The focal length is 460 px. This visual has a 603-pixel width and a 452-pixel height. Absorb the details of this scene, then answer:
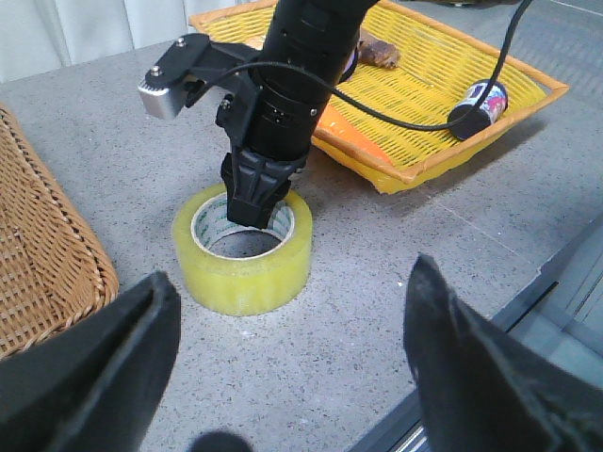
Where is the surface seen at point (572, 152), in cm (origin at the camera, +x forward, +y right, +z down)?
(53.5, 31.0, -6.1)

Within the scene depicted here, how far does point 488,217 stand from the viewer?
448 mm

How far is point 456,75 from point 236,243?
384 mm

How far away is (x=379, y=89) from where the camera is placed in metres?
0.623

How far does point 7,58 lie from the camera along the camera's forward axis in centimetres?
61.1

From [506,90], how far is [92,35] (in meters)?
0.570

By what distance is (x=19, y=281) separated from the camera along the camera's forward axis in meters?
0.355

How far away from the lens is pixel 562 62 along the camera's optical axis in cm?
71.6

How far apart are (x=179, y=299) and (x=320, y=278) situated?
0.291 metres

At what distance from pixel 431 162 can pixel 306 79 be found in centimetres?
15.7

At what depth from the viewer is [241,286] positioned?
33.6cm

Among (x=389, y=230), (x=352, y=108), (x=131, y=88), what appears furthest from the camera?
(x=131, y=88)

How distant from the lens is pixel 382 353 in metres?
0.337

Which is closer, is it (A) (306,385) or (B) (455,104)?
(A) (306,385)

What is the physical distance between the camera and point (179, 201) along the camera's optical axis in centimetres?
45.8

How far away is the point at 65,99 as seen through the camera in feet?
1.970

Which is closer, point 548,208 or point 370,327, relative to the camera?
point 370,327

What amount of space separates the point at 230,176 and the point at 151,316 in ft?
0.849

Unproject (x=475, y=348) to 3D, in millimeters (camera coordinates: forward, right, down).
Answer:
(81, 30, 25)

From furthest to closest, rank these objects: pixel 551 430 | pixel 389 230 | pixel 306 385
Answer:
pixel 389 230 > pixel 306 385 > pixel 551 430

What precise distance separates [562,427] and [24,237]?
0.417m

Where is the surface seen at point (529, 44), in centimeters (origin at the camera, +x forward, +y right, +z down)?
(76.2, 37.2, -26.3)

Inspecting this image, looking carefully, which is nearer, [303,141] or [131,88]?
[303,141]
